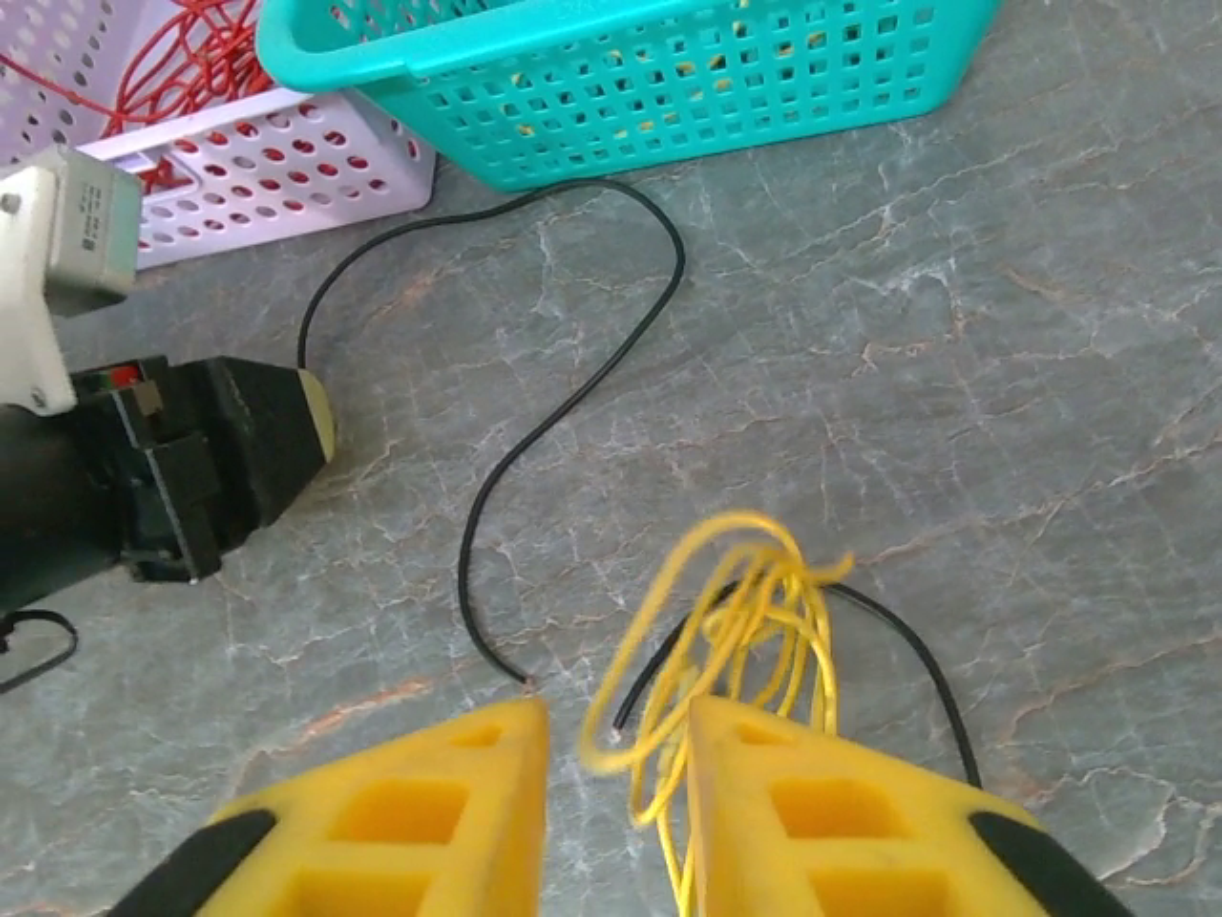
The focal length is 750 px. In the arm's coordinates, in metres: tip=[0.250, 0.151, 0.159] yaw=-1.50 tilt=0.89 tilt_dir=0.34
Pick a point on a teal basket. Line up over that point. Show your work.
Teal basket: pixel (531, 90)
Spot straight below the gripper: (777, 748)
Gap right in the image ≈ -0.055 m
Gap up in the image ≈ 0.205 m
Image right, in the arm's axes = (cos(yaw), sin(yaw)) = (cos(-1.50), sin(-1.50)) = (0.071, -0.997)
Image up, in the arm's axes = (-sin(yaw), cos(yaw)) = (0.997, 0.071)
Move = gap right × image right + gap up × image up = -0.055 × (0.071, -0.997) + 0.205 × (0.997, 0.071) = (0.200, 0.069) m
Goal = tip + move = (0.250, 0.151) + (0.200, 0.069) = (0.450, 0.220) m
Distance to move = √(0.200² + 0.069²) = 0.212 m
Lined up already (within 0.02 m)? 0.212 ≥ 0.02, so no
